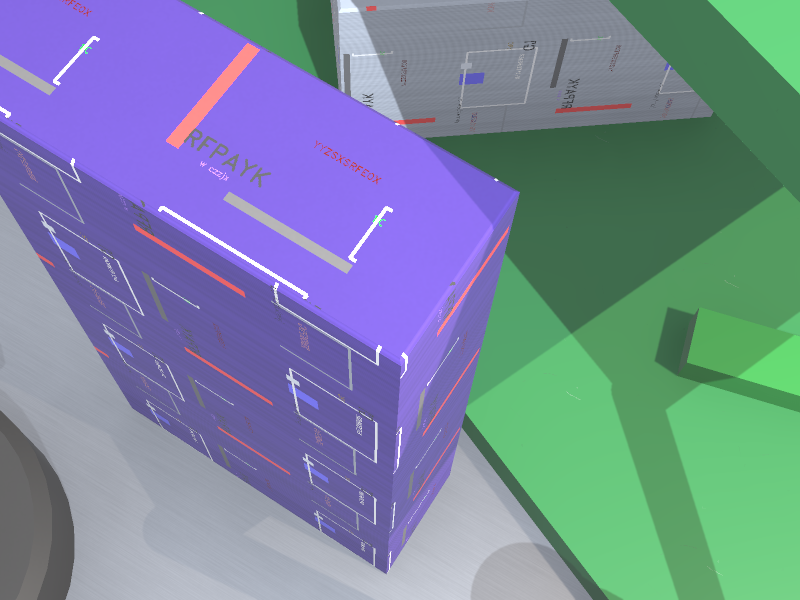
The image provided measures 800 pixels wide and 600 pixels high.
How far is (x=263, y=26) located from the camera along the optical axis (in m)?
0.413

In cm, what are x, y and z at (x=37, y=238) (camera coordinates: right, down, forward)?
(-7.8, -1.3, 25.3)

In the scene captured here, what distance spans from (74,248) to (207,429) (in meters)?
0.098

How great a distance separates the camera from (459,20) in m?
0.337

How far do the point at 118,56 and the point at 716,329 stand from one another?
0.220 m

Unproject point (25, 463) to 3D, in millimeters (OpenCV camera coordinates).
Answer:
(-106, 46, 332)

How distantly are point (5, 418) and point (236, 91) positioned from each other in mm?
178

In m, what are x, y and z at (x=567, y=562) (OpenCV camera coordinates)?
(0.051, 0.080, 0.356)

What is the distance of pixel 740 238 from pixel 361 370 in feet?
0.740

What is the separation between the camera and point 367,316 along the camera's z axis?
184 mm

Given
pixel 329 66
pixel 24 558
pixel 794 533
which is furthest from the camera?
pixel 329 66

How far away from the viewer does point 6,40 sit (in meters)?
0.203

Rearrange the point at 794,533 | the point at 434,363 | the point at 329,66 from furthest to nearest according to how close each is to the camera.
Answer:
the point at 329,66
the point at 794,533
the point at 434,363

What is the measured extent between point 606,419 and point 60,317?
180 mm

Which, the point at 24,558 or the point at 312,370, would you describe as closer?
the point at 312,370

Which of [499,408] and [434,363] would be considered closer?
[434,363]

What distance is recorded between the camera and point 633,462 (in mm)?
355

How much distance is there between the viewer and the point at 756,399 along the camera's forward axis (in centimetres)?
36.4

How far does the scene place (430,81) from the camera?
14.37 inches

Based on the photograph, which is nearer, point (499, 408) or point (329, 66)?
point (499, 408)

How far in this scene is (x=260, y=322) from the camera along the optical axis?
0.207 metres

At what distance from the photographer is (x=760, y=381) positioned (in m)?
0.353

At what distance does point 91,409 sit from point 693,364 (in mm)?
189
